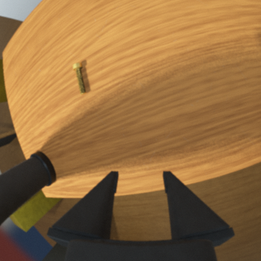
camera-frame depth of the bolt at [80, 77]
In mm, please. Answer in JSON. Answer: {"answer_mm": 198}
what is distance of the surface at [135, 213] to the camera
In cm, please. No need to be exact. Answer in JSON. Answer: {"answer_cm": 133}
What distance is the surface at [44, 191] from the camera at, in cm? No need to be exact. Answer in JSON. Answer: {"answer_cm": 34}
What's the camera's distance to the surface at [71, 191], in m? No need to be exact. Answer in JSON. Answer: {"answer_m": 0.29}
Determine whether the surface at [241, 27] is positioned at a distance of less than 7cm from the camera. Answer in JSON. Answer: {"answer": false}
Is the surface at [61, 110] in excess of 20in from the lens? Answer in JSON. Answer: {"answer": false}
